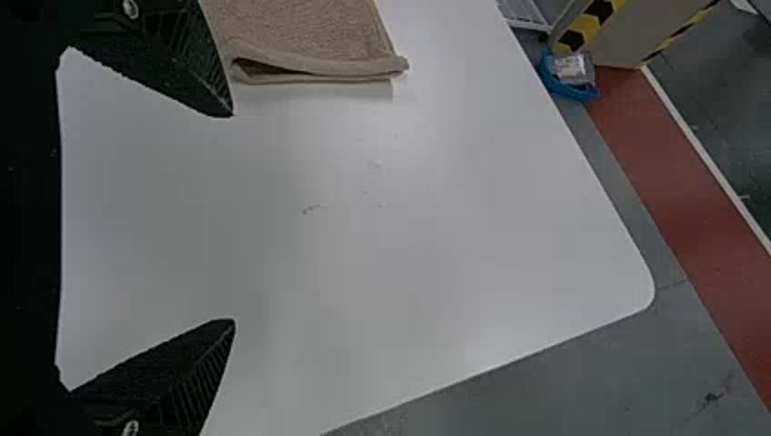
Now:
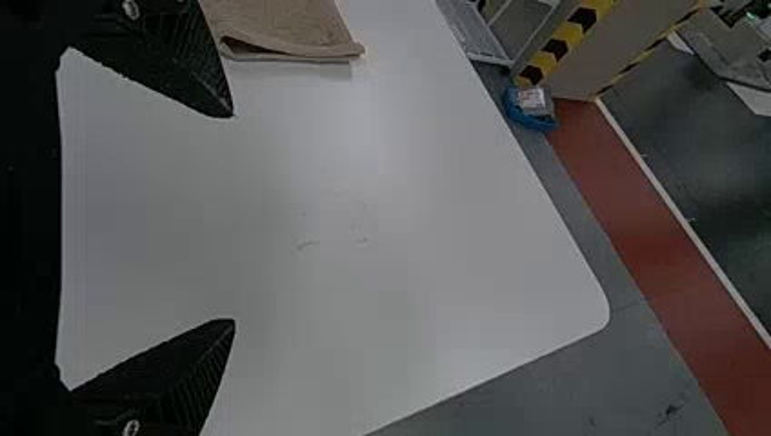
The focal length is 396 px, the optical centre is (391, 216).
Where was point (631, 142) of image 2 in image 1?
[680, 113]
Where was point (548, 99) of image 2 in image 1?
[588, 66]
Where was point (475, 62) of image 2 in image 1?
[510, 28]
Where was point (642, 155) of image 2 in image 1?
[692, 127]
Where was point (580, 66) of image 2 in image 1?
[626, 29]
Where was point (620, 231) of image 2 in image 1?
[663, 208]
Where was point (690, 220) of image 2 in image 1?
[743, 197]
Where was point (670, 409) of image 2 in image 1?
[709, 396]
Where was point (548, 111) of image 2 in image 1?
[588, 80]
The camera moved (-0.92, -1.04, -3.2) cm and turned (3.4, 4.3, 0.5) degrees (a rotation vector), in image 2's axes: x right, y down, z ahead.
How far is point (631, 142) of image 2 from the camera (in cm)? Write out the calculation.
Same point in image 1: (680, 113)
Lens distortion: small
With the camera's turn undone = (680, 113) rotated by (-3.4, -4.3, -0.5) degrees = (633, 140)
Shift in x = 633 - 631 = 2 px, too small to triangulate
Estimated depth: about 277.7 cm
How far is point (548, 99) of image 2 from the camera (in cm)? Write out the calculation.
Same point in image 1: (588, 66)
Lens distortion: small
With the camera's turn undone = (588, 66) rotated by (-3.4, -4.3, -0.5) degrees = (548, 95)
Shift in y = 95 - 99 = -4 px, too small to triangulate
Estimated depth: about 217.7 cm
